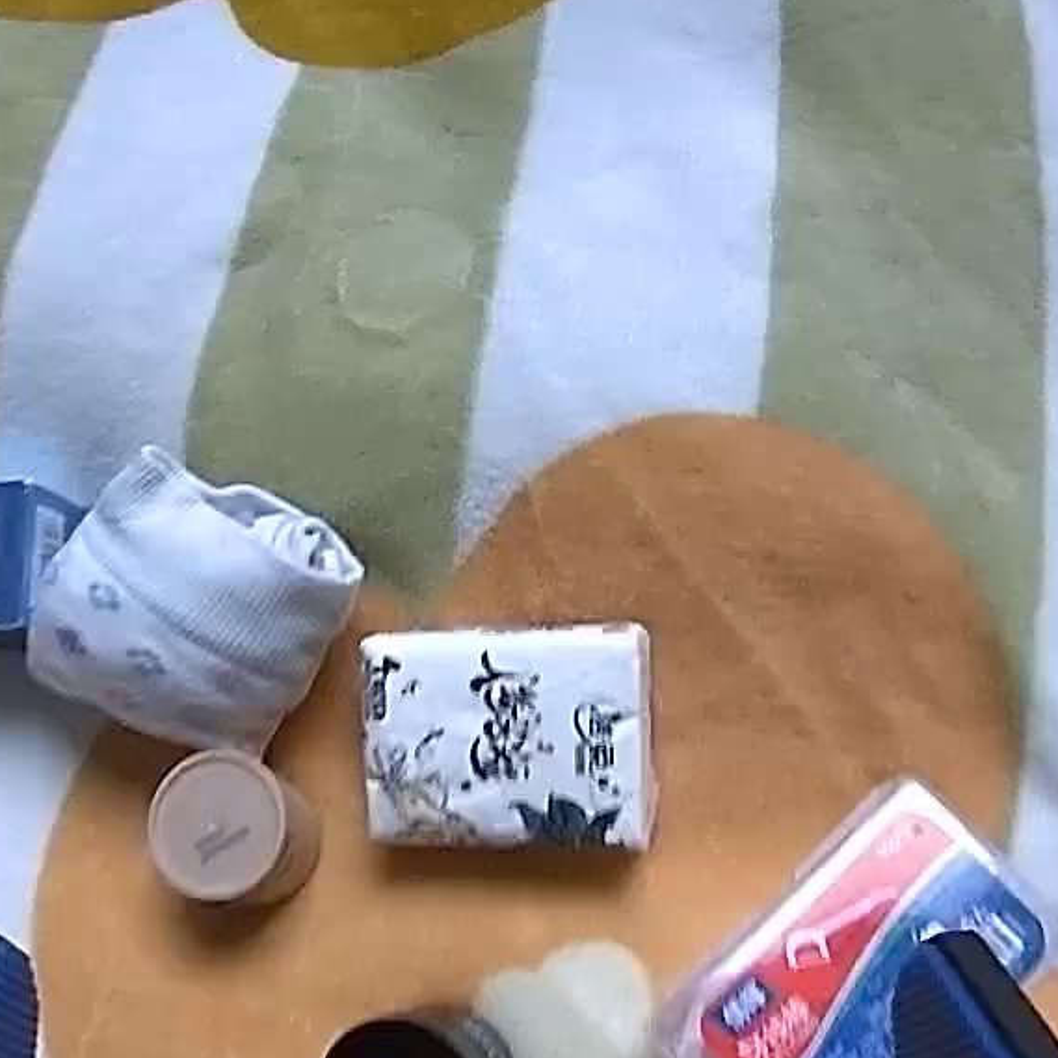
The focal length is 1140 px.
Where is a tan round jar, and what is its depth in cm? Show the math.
Location: (233, 828)
Edges: (145, 828), (318, 828)
Size in the image = 318 − 145 = 173 px
Real size ≈ 4.1 cm
Distance from the camera = focal length × real size / size in the image = 1140 × 4.1 / 173 = 27.0 cm
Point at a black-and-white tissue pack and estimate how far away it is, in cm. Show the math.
Location: (508, 735)
Edges: (360, 747), (650, 737)
Size in the image = √((650 − 360)² + (747 − 737)²) = 290 px
Real size ≈ 6.4 cm
Distance from the camera = focal length × real size / size in the image = 1140 × 6.4 / 290 = 25.2 cm
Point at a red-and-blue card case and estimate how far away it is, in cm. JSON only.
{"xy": [833, 986], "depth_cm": 20.7}
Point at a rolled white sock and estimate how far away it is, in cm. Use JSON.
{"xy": [186, 623], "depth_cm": 25.4}
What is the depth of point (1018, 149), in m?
0.261
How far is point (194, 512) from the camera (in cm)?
25.9
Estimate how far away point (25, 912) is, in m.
0.279
